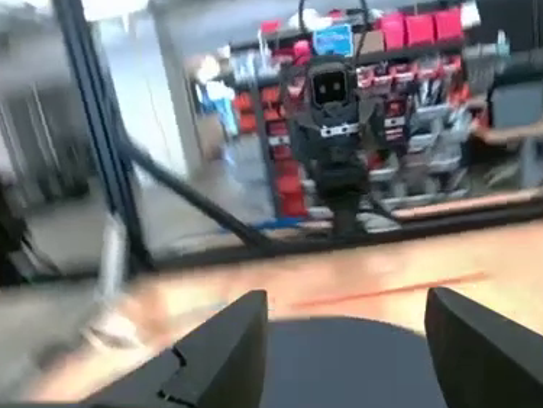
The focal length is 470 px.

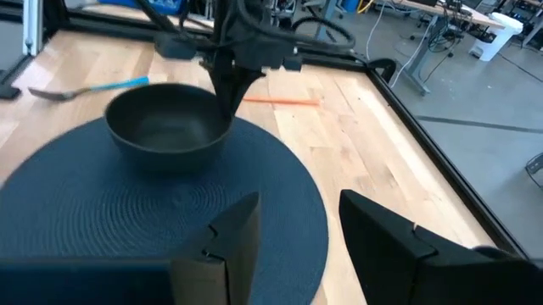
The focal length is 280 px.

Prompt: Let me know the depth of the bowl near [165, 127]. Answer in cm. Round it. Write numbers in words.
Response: Thirty-nine centimetres

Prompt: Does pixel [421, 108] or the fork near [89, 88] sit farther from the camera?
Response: Pixel [421, 108]

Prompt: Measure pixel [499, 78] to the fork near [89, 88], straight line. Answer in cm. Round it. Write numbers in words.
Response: Four hundred seventy-four centimetres

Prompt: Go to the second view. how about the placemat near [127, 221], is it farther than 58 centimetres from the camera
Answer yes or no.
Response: No

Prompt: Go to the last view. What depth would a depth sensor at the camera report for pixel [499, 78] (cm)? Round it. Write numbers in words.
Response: Three hundred sixty-six centimetres

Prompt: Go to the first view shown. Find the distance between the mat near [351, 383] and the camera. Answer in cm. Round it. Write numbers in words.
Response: Forty centimetres

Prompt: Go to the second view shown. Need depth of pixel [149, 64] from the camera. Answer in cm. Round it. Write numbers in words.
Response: Fifty-five centimetres

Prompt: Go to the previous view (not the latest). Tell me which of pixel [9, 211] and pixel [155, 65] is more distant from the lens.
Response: Pixel [155, 65]

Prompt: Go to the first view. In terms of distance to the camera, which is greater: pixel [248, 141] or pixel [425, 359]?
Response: Pixel [248, 141]

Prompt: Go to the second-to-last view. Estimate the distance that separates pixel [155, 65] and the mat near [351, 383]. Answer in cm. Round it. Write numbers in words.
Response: Five hundred five centimetres

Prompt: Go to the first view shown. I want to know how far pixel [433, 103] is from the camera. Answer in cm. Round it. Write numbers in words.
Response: Two hundred twenty centimetres

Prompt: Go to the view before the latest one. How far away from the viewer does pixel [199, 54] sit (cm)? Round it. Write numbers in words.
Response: Four hundred ninety-six centimetres

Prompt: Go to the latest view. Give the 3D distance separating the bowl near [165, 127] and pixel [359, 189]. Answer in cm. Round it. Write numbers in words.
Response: Thirty-one centimetres

